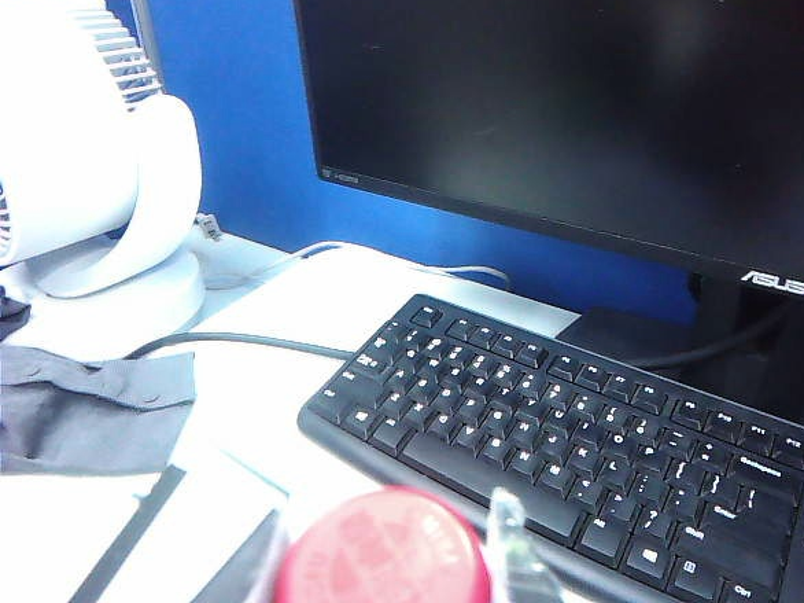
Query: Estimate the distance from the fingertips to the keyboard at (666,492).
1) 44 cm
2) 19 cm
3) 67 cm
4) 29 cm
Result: 4
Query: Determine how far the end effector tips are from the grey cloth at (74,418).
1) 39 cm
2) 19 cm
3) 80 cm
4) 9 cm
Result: 1
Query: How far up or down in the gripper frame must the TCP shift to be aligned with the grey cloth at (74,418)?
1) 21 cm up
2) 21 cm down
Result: 2
